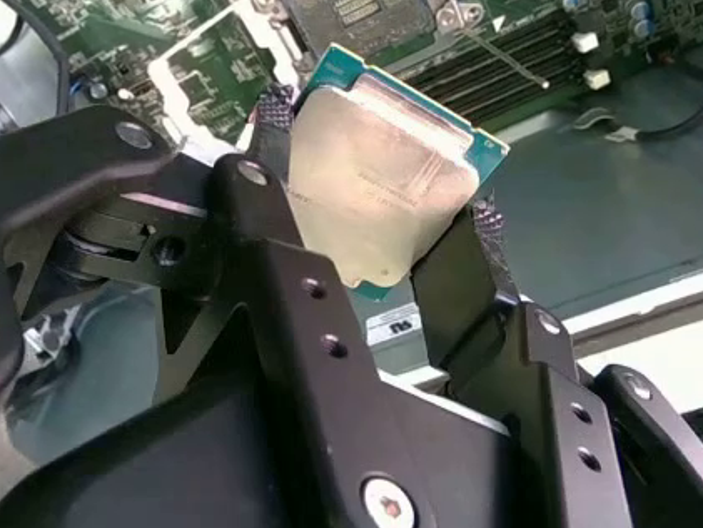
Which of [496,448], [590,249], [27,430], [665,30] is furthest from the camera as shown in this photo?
[27,430]

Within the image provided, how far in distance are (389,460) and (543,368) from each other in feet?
0.145

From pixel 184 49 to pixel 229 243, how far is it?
24.5 centimetres

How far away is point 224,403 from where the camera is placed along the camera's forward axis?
7.3 cm

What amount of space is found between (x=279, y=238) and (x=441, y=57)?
24.4cm

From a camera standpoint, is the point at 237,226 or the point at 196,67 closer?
the point at 237,226

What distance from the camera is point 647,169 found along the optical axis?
0.276 metres

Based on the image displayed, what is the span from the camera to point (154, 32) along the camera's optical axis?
307mm

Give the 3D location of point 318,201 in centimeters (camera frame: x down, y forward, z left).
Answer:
(-1.4, 14.7, 0.7)

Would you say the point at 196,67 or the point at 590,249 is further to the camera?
the point at 196,67

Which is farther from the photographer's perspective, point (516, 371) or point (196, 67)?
point (196, 67)

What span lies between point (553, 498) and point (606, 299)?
161 millimetres

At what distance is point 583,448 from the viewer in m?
0.090

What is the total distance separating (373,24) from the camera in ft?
0.996

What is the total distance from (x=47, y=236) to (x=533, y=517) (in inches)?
2.76

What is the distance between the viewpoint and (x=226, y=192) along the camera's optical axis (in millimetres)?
103

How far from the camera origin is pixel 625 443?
0.361 ft

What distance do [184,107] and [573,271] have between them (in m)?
0.174

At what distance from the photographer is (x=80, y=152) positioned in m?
0.091

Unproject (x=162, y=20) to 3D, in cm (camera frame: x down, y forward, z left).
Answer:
(-11.5, 30.3, 8.9)

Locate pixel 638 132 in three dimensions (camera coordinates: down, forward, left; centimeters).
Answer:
(-5.7, 29.1, -12.5)

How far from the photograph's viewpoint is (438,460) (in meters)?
0.083

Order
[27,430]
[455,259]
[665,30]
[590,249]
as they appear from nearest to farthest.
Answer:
[455,259]
[590,249]
[665,30]
[27,430]
